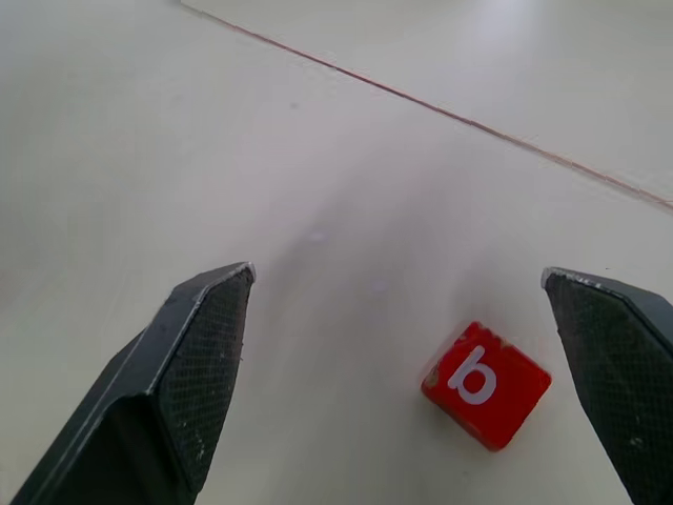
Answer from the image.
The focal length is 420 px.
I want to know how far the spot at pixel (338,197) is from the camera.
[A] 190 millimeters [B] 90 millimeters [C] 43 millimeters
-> A
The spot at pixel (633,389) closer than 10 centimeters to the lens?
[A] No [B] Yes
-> B
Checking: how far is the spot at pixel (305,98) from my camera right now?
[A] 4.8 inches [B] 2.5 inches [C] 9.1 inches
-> C
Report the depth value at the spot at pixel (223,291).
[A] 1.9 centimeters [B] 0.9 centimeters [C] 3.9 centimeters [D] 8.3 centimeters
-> D
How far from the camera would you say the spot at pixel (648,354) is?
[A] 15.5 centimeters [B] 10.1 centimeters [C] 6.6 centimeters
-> C
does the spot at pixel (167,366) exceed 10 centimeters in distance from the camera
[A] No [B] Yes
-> A
